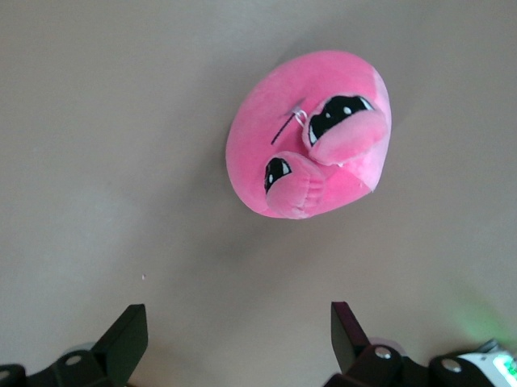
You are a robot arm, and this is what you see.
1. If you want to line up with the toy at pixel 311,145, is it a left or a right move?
Right.
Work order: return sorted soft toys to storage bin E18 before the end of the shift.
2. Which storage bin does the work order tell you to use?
Bin E18.
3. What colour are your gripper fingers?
My gripper fingers are black.
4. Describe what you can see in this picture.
A round pink plush toy with black and white eye-like patches lies on a plain greyish surface, with the two black fingers of my gripper at the bottom edge and a green glow at the lower right.
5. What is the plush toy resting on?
The plush toy is on a plain, greyish surface.
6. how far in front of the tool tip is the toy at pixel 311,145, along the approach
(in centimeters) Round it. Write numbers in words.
Eight centimetres.
